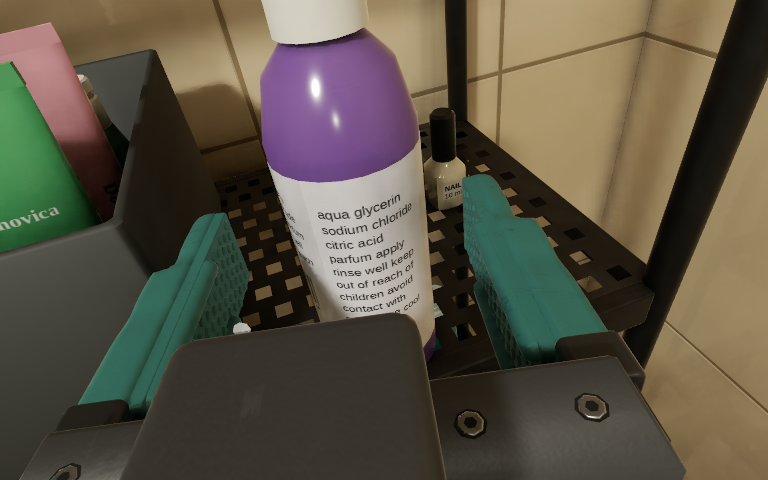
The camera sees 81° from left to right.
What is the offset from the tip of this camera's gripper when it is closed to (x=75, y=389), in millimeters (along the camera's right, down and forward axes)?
(-106, 61, 14)

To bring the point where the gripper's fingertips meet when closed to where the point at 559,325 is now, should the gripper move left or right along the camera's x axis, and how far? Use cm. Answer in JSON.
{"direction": "right", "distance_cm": 4.7}

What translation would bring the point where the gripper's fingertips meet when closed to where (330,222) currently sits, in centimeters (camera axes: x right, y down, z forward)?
(-0.7, -0.2, -0.3)

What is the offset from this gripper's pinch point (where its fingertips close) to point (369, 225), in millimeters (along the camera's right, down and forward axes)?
(7, -1, -1)

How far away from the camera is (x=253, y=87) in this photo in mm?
390

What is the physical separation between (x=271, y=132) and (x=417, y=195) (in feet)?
0.18

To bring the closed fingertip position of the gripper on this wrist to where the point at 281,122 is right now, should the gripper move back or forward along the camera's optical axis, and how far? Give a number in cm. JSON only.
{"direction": "back", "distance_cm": 1.8}

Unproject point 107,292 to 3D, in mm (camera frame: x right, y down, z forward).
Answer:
(-94, 18, 153)

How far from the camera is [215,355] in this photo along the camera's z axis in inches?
2.12

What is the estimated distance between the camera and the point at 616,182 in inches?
23.76

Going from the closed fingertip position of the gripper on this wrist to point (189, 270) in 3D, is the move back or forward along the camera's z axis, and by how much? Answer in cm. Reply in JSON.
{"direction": "back", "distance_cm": 3.3}

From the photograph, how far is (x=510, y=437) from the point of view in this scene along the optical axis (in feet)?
0.21

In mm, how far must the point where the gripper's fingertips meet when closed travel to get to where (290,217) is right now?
25

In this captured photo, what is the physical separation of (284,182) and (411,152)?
1.74 inches

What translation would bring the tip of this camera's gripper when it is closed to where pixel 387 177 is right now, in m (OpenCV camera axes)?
(0.013, -0.017, -0.009)

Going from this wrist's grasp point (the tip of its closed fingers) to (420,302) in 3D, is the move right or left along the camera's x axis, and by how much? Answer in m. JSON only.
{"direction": "right", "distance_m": 0.028}

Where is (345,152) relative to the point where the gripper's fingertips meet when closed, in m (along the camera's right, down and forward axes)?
(0.000, -0.023, -0.019)

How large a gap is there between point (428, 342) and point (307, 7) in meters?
0.15

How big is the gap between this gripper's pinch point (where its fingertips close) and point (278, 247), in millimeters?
353

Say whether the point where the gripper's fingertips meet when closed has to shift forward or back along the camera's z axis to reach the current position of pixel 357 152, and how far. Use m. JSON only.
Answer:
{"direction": "back", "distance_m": 0.019}
